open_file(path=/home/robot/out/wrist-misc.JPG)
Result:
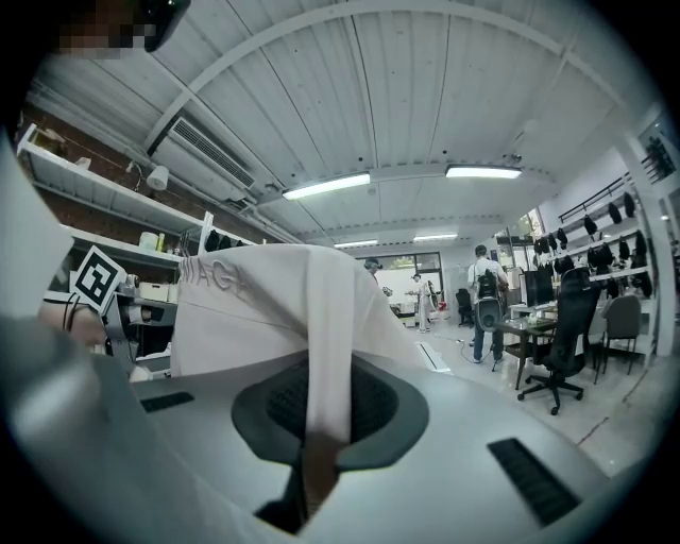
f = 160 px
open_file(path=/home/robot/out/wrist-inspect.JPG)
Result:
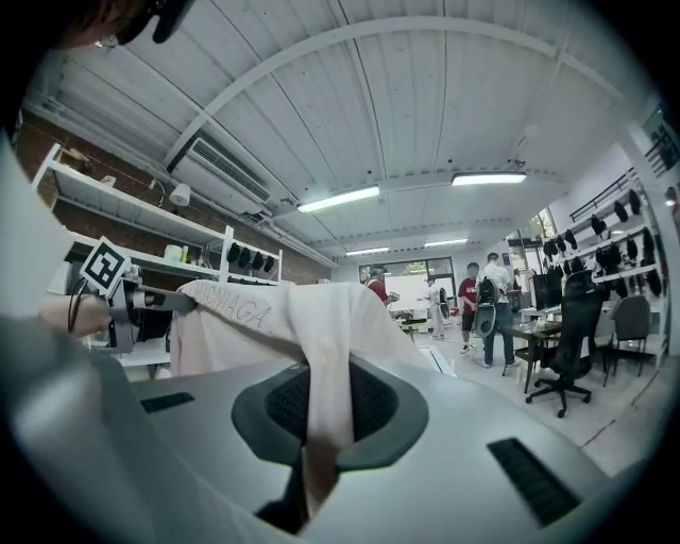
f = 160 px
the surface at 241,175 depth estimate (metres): 1.8
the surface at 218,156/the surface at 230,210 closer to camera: surface at 218,156
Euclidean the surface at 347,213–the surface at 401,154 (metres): 1.7
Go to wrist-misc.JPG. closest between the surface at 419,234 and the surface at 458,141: surface at 458,141
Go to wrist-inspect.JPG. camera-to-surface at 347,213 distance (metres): 3.3
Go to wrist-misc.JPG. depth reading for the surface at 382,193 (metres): 2.8
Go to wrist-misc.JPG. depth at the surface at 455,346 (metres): 2.7
